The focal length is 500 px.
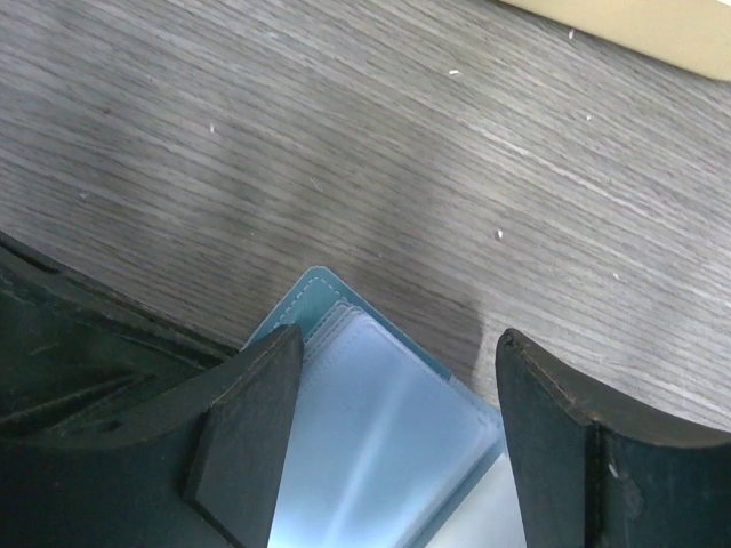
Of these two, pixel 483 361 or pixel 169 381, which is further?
pixel 483 361

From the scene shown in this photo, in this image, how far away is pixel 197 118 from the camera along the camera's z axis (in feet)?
0.505

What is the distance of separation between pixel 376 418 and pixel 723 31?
0.495 feet

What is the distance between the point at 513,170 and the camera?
16.0 cm

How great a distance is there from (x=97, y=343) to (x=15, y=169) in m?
0.075

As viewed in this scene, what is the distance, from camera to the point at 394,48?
156 millimetres

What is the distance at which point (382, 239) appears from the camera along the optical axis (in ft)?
0.524

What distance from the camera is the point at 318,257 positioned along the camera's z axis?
159 millimetres

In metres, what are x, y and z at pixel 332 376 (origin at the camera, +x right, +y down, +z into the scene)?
(-0.010, 0.032, 0.157)

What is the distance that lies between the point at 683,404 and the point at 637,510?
141 mm

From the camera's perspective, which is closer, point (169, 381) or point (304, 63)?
point (169, 381)

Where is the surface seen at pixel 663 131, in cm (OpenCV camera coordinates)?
(10.3, -4.9, 16.2)

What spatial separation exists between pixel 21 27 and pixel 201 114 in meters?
0.054

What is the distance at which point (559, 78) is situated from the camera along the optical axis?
0.522 feet

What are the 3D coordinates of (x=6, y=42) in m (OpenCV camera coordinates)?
(-0.102, -0.066, 0.150)

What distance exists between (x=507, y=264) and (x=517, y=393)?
0.185 ft

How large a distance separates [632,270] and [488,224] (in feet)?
0.180

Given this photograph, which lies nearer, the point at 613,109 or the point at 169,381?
the point at 169,381

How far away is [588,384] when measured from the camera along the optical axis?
9.4cm

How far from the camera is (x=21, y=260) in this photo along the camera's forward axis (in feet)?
0.337

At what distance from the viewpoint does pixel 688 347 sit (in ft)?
0.552
